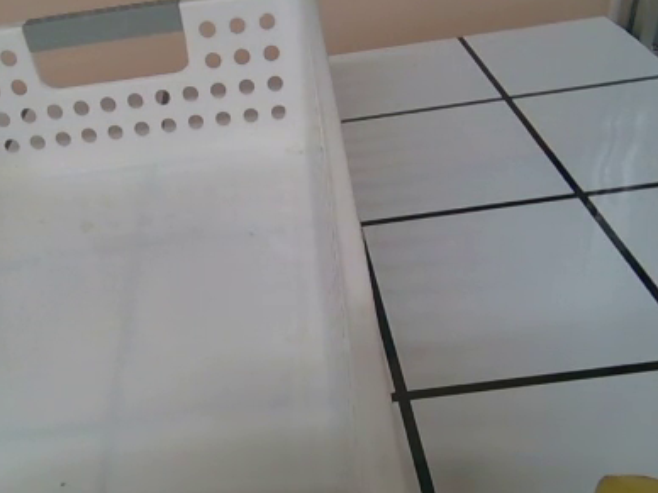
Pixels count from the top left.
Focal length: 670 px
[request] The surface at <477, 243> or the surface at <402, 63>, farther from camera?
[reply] The surface at <402, 63> sits farther back.
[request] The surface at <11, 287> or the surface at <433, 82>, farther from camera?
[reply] The surface at <433, 82> sits farther back.
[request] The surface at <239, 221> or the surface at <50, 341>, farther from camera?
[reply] The surface at <239, 221> sits farther back.
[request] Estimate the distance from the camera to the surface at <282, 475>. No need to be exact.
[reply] Roughly 20 centimetres from the viewpoint.
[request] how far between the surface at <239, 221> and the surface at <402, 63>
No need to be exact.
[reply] ~19 centimetres
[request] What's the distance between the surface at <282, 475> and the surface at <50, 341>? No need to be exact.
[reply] Roughly 11 centimetres in a straight line.
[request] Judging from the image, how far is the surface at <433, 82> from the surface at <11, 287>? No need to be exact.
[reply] I get 27 centimetres.
